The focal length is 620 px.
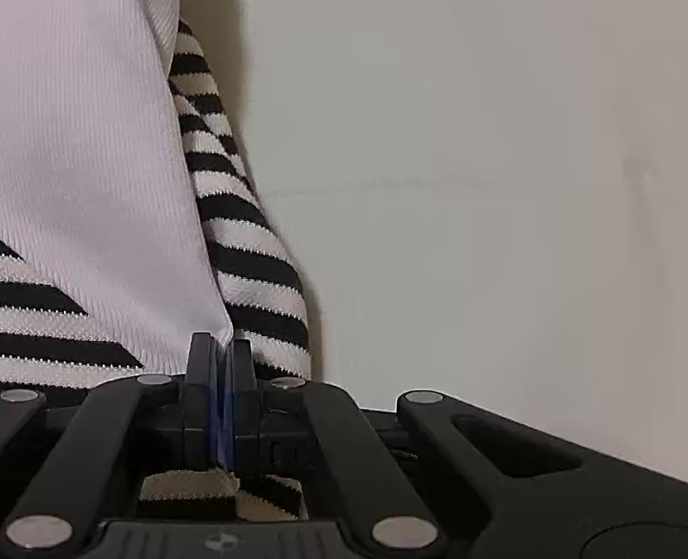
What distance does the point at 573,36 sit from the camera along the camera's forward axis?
0.251m

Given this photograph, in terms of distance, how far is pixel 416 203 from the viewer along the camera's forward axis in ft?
0.748

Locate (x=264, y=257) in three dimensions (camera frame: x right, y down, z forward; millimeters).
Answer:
(-22, -6, 173)

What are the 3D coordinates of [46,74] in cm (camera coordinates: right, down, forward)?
(-8.6, -6.0, 15.9)

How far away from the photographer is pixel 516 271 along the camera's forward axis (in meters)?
0.222

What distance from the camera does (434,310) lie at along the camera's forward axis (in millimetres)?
217

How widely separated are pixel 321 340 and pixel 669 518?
160 millimetres

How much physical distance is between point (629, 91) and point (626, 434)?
0.143 m

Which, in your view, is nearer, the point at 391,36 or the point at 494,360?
the point at 494,360

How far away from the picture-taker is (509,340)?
21.5 centimetres

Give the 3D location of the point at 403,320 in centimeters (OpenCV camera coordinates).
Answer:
(2.1, 1.5, 21.6)

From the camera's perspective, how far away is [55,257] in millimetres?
160

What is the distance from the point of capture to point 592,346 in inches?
8.46

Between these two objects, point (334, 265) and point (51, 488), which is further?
point (334, 265)

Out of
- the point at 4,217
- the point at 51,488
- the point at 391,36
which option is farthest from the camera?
the point at 391,36

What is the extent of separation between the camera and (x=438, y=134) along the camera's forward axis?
23.6 cm

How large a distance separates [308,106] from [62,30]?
0.347 feet

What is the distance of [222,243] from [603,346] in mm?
143

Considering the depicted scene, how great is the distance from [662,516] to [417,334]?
0.505 feet

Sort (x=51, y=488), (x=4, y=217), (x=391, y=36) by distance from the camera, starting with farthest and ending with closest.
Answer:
(x=391, y=36) → (x=4, y=217) → (x=51, y=488)

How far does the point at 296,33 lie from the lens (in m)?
0.249

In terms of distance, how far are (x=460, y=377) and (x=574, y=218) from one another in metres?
0.076
